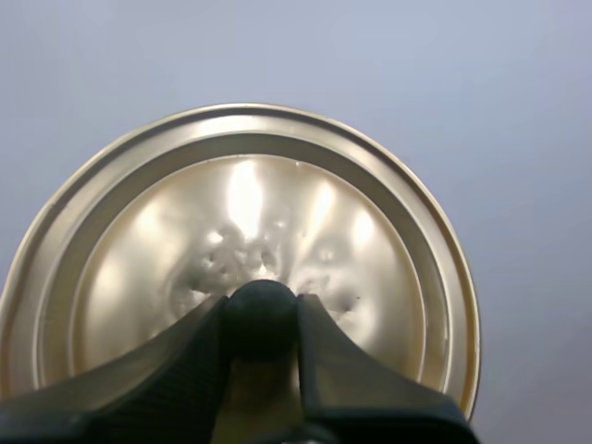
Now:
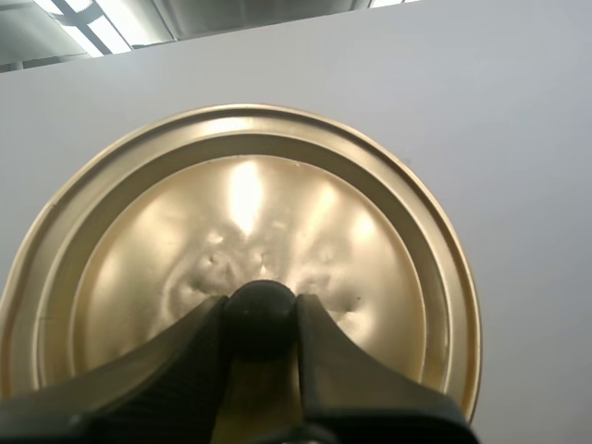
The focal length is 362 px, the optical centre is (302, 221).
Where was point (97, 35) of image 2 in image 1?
out of view
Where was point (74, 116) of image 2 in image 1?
out of view
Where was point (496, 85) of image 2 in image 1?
out of view
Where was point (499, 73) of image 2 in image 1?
out of view
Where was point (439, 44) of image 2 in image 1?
out of view
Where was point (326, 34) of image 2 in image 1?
out of view
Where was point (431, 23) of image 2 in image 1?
out of view
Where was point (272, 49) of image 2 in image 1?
out of view
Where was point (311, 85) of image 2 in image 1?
out of view
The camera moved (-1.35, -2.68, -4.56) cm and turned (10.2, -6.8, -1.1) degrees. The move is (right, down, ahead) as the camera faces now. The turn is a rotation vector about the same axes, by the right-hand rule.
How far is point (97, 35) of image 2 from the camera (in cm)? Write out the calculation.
Match in image 1: out of view, so can't triangulate
Estimated depth ≈ 245.6 cm
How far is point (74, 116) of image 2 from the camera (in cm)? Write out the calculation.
Match in image 1: out of view, so can't triangulate
Estimated depth ≈ 37.9 cm
